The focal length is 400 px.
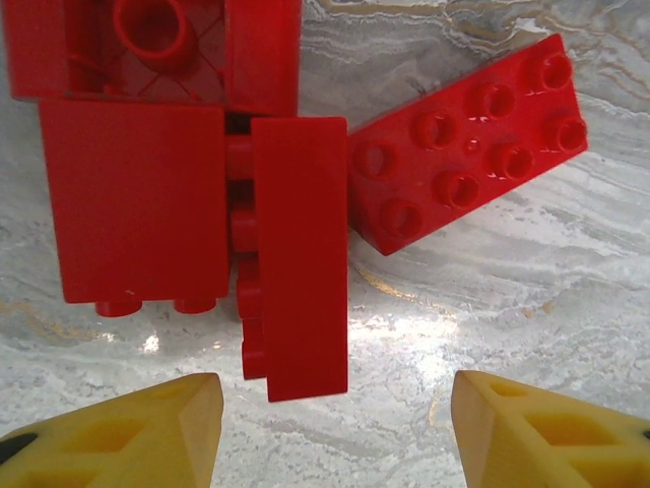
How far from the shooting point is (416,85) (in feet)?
0.368

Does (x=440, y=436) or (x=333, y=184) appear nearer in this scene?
(x=333, y=184)

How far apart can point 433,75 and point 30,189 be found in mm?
111

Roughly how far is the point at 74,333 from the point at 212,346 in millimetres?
38

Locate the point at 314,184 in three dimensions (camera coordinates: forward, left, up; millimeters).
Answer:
(82, 3, 12)

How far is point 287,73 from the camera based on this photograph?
90 mm

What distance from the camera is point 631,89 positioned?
4.96 inches

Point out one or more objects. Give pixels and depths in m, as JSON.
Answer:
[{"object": "narrow brick", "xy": [300, 254], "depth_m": 0.084}]

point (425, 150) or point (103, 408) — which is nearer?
point (103, 408)

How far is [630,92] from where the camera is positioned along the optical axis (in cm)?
12.6

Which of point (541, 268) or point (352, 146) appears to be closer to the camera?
point (352, 146)

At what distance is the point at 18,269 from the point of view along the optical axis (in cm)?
10.3

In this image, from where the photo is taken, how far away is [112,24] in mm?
80

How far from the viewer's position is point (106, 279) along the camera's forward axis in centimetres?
7.7

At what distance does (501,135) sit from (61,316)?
0.126 m

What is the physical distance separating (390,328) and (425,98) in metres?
0.071

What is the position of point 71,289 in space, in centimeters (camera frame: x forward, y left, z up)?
(7.7, 5.0, -0.9)

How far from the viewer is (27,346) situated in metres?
0.108
